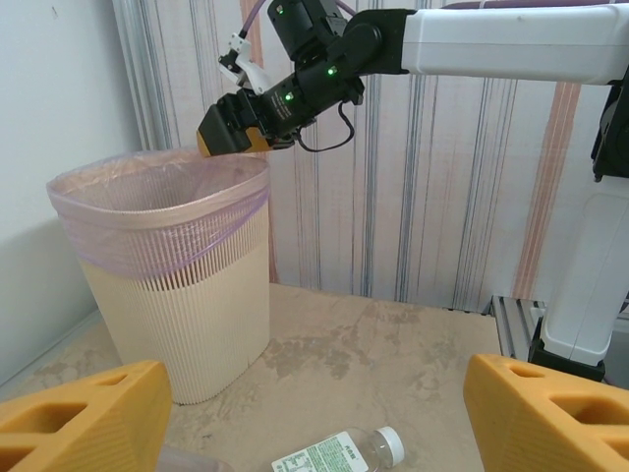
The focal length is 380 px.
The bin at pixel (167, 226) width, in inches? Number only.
9.7
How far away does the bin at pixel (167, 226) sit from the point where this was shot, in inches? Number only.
15.9
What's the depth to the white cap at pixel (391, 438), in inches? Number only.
17.1
